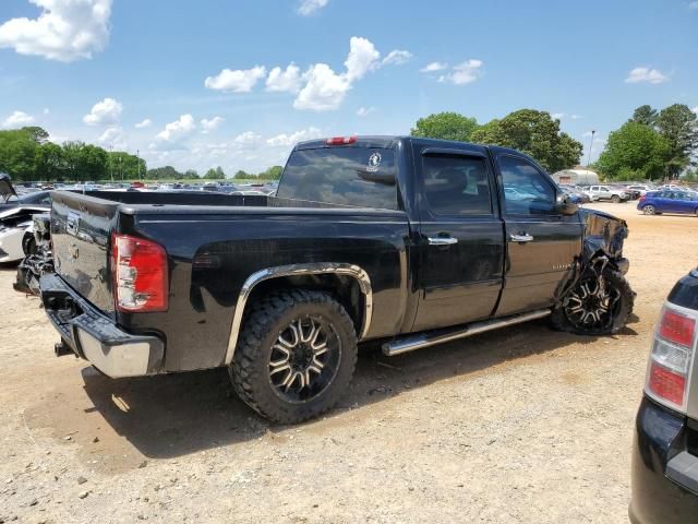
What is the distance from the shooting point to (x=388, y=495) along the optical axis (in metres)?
2.88

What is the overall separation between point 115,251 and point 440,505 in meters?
2.17

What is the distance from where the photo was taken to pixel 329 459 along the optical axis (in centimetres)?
324

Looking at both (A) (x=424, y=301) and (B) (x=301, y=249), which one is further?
(A) (x=424, y=301)

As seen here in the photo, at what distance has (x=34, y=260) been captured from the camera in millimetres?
6895

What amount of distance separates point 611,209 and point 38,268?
3868 cm

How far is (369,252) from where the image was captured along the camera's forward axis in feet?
12.3

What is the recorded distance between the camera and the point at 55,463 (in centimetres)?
313

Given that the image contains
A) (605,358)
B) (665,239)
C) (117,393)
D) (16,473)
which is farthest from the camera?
(665,239)

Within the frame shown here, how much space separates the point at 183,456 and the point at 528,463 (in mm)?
2025

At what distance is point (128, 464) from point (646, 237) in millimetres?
17636

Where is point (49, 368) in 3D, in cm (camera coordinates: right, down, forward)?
(-252, 90, 462)

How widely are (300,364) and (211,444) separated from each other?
2.42 ft

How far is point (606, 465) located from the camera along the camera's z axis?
3191mm

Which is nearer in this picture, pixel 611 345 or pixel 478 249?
pixel 478 249

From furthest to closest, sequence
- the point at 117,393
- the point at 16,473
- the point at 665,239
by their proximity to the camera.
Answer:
the point at 665,239 > the point at 117,393 > the point at 16,473

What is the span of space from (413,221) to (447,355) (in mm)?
1654

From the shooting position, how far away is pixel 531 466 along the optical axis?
125 inches

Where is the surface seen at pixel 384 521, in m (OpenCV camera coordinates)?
(0.17, 1.26, 2.66)

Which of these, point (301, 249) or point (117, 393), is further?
point (117, 393)

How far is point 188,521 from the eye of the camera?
2.64 meters

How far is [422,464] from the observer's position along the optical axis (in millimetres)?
3176

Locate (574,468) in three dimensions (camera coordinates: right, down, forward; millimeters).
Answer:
(1295, 1189, 3154)
